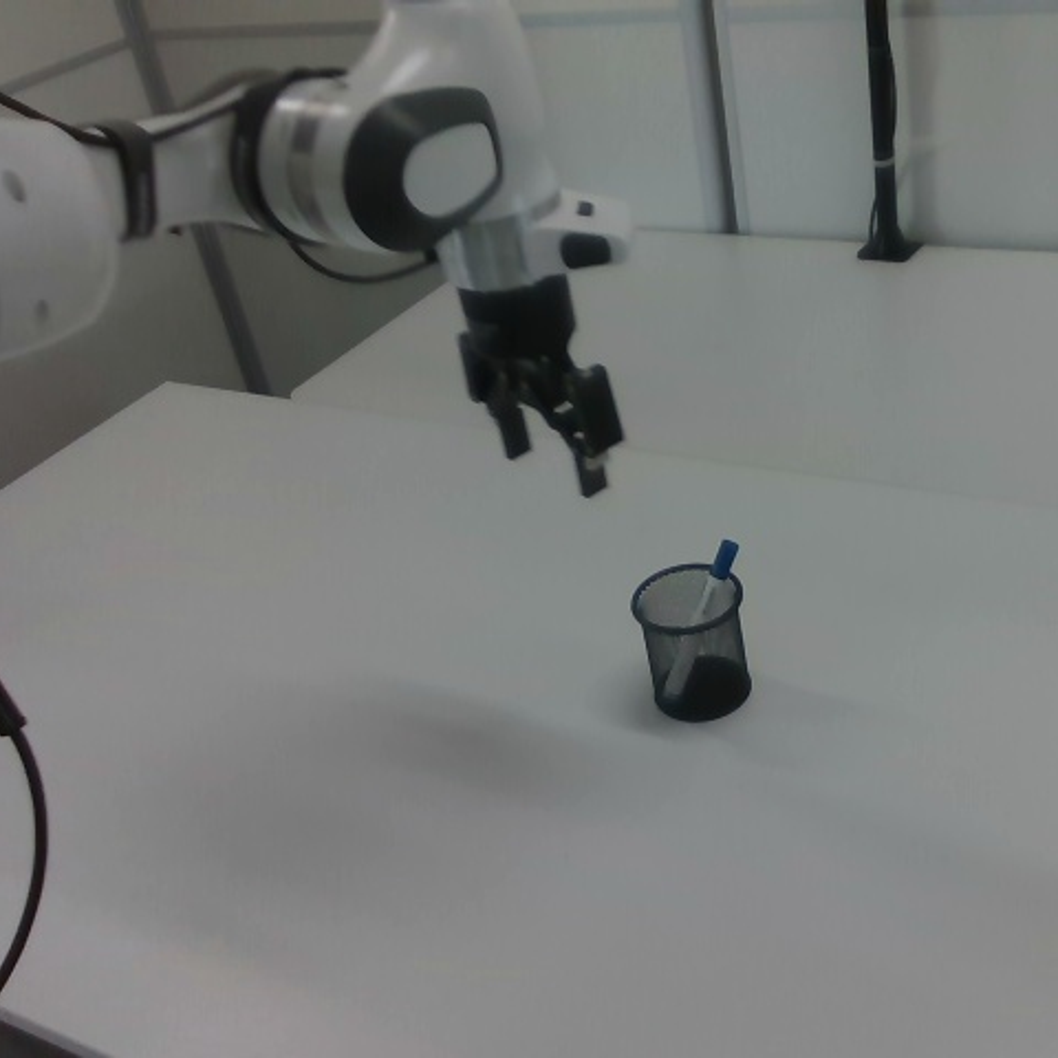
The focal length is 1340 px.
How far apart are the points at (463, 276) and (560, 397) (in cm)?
11.4
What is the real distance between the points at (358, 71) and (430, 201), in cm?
8.5
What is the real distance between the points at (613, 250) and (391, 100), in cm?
17.6
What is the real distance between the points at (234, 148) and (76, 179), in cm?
19.6
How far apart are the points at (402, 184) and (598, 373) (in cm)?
20.4
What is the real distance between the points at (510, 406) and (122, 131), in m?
0.345
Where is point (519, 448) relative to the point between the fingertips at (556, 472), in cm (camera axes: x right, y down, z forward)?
-3.1, -2.0, 2.4
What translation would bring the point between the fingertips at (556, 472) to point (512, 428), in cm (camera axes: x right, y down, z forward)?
-3.5, -3.4, 1.3
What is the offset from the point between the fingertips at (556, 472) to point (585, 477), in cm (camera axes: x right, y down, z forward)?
2.5, 0.5, -4.7
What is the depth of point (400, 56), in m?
0.761
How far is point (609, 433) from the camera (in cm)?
92.3
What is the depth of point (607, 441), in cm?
92.0
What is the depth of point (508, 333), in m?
0.891
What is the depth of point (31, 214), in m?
0.576
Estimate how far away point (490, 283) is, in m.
0.863
